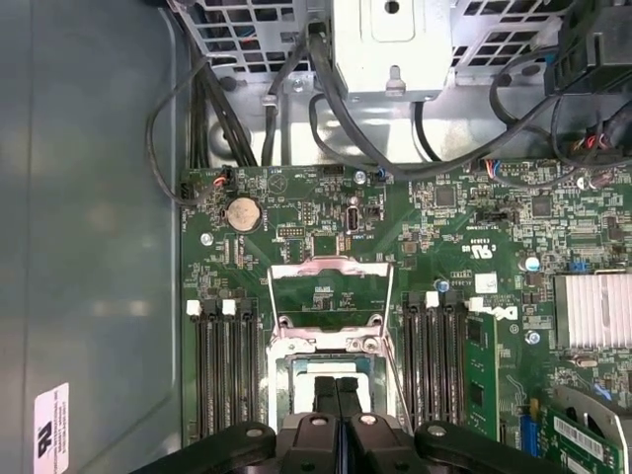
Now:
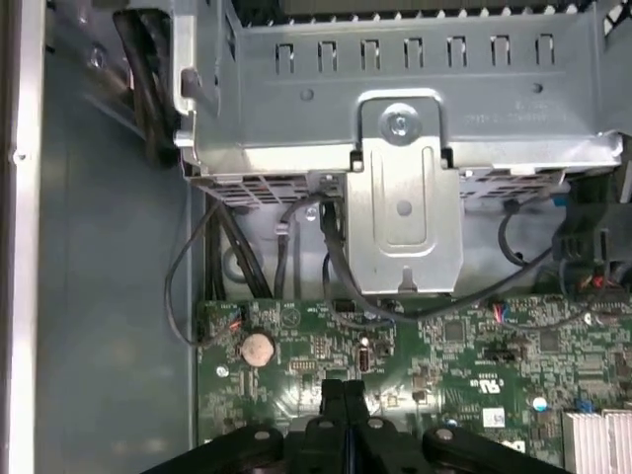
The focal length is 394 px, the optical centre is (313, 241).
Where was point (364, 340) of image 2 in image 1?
[354, 199]
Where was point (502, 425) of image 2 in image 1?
[494, 290]
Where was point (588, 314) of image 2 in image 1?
[580, 178]
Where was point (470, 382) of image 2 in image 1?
[462, 248]
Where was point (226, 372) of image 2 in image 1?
[211, 241]
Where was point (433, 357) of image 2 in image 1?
[423, 223]
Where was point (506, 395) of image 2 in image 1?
[498, 260]
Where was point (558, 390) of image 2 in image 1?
[550, 255]
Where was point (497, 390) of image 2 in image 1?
[489, 255]
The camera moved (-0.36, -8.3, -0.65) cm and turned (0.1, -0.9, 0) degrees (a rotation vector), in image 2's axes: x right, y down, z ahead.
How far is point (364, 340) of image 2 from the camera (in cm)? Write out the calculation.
In image 1: (354, 199)
Lens distortion: small
With the camera's turn undone = (354, 199) rotated by (-0.1, 0.9, 0) degrees = (360, 200)
Parallax in y = 200 - 340 = -140 px
Pixels from centre = 200 - 241 = -41 px
Depth = (focal length * move down - pixels from centre * move ahead) / parallax = (394 * (-8.3) - (-41) * (-0.65)) / (-140) = (-3270.2 - 26.65) / (-140) = -3296.85 / (-140) = 23.5 cm
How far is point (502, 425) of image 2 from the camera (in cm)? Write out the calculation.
In image 1: (494, 290)
Lens distortion: small
With the camera's turn undone = (494, 290) rotated by (-0.1, 0.9, 0) degrees = (502, 291)
Parallax in y = 291 - 425 = -134 px
Pixels from centre = 291 - 241 = 50 px
Depth = (focal length * move down - pixels from centre * move ahead) / parallax = (394 * (-8.3) - 50 * (-0.65)) / (-134) = (-3270.2 - (-32.5)) / (-134) = -3237.7 / (-134) = 24.2 cm
